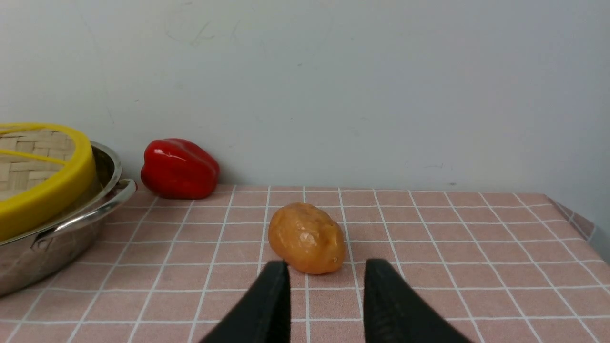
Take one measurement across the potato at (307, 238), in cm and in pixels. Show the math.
True size ~ 8.3 cm
Edge pixels: (275, 212), (341, 266)
Size in the image = sqrt((341 - 275)**2 + (266 - 212)**2) = 85 px
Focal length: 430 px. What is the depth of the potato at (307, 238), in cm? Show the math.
Distance from the camera = focal length * true size / size in the image = 430 * 8.3 / 85 = 42.0 cm
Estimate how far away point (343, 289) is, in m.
0.39
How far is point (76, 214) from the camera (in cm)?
37.3
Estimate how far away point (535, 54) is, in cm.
49.8
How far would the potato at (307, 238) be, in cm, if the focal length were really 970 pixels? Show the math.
Distance from the camera = focal length * true size / size in the image = 970 * 8.3 / 85 = 94.7 cm
